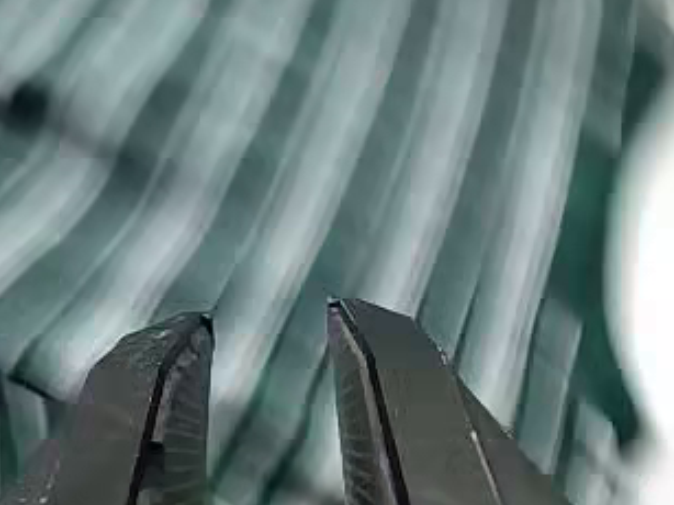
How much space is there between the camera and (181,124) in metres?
0.233

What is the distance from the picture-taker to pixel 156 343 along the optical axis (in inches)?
3.09

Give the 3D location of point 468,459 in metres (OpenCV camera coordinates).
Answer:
(0.012, 0.020, 0.065)

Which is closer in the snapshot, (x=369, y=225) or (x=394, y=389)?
(x=394, y=389)

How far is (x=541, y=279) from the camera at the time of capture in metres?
0.233

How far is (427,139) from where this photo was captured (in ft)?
0.824

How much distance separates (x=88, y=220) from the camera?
8.34 inches

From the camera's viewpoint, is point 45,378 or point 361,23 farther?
point 361,23

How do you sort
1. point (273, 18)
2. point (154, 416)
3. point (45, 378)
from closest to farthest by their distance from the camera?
1. point (154, 416)
2. point (45, 378)
3. point (273, 18)

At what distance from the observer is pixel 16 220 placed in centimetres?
20.6

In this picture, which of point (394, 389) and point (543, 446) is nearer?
point (394, 389)

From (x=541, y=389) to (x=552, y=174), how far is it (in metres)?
0.080

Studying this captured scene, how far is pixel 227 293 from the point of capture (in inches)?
8.27

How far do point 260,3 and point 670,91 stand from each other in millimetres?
158

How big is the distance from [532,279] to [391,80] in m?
0.089

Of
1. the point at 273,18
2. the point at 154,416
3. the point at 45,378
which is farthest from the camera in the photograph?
the point at 273,18

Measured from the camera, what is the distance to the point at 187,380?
0.078 m

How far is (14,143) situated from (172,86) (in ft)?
0.196

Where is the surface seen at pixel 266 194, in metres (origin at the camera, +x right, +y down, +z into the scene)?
(-0.024, -0.020, 0.230)

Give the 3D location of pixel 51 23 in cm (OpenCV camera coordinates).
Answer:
(-10.7, -8.7, 24.2)

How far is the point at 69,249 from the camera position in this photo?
20.5 cm

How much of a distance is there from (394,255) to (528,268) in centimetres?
4.4

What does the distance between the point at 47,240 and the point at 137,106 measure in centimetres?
6.0
